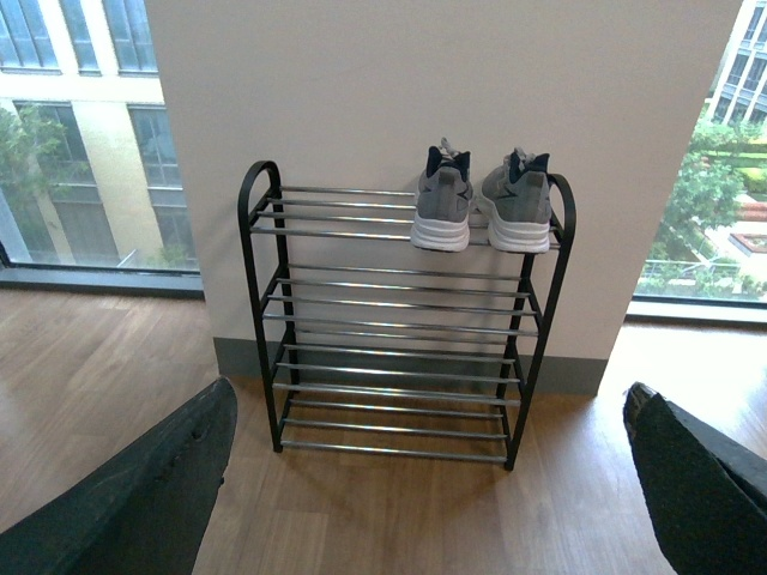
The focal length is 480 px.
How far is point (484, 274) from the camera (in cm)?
94.7
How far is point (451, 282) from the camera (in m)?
0.97
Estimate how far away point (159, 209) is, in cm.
140.4
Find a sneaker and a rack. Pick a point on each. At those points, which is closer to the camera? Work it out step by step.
Sneaker: at (446, 192), depth ≈ 63.9 cm
Rack: at (444, 388), depth ≈ 106.8 cm
Comparison: 63.9 < 106.8
Answer: sneaker
